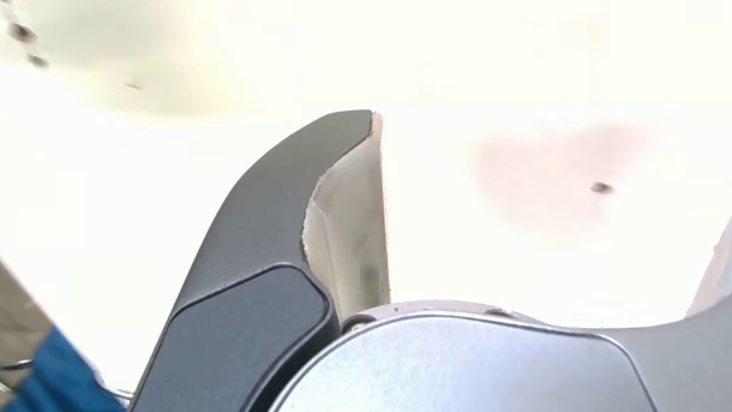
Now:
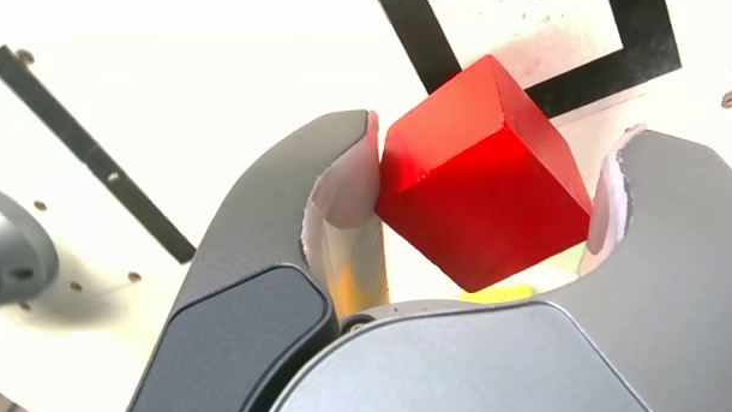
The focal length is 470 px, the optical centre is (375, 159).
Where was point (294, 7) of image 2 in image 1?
out of view
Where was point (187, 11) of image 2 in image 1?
out of view
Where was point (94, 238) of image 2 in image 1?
out of view
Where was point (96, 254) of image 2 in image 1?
out of view
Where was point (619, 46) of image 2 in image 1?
out of view
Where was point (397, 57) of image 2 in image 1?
out of view
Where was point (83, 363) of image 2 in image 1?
out of view
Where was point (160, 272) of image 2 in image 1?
out of view
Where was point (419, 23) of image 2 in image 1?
out of view
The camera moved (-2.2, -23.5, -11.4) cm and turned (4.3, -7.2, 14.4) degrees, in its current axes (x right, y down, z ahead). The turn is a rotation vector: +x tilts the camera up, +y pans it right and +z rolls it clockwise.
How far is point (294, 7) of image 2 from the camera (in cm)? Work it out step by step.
Same point in image 1: out of view, so can't triangulate
Depth by eye ≈ 19.7 cm
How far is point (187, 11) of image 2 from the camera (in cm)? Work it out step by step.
Same point in image 1: out of view, so can't triangulate
Depth by eye ≈ 20.4 cm
